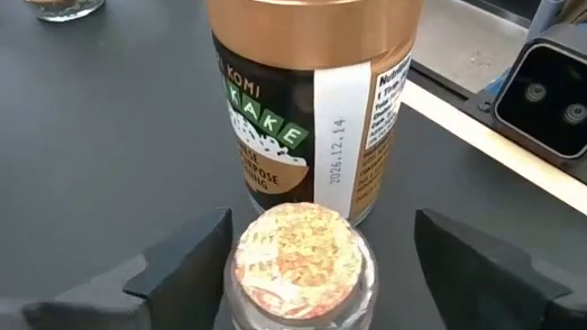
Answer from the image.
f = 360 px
Operator: Which of these is closer to the viewer: the spot at (89, 246) or the spot at (83, 3)?
(A) the spot at (89, 246)
(B) the spot at (83, 3)
Robot: A
Operator: Need depth of the spot at (467, 163) from the camera.
(A) 9.2 cm
(B) 34.0 cm
(C) 17.7 cm
Robot: C
Operator: What's the camera depth reading for the spot at (496, 185)?
(A) 9.0 cm
(B) 16.8 cm
(C) 4.8 cm
Robot: B
